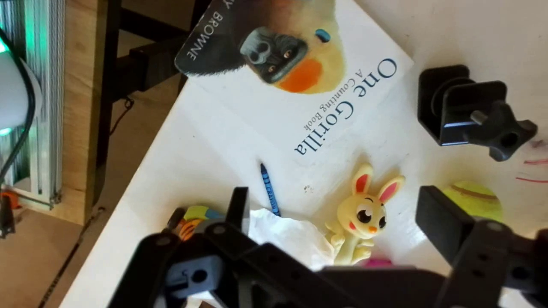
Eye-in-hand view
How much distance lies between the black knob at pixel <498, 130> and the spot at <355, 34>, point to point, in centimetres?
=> 14.4 cm.
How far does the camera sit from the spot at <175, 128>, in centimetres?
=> 36.8 cm.
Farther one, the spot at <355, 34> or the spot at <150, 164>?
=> The spot at <150, 164>.
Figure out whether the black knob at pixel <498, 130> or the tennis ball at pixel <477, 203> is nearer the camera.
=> The black knob.
